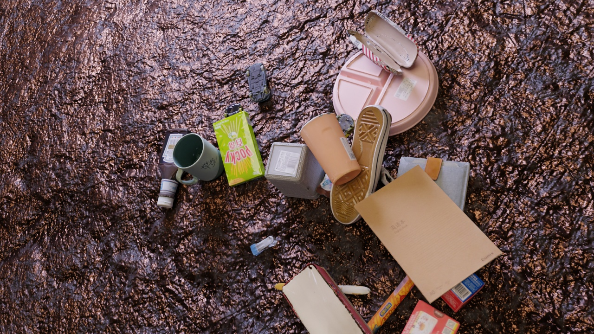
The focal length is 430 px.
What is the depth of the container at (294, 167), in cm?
87.9
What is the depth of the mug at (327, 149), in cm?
80.3
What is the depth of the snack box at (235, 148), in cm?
97.8
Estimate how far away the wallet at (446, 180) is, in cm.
81.0
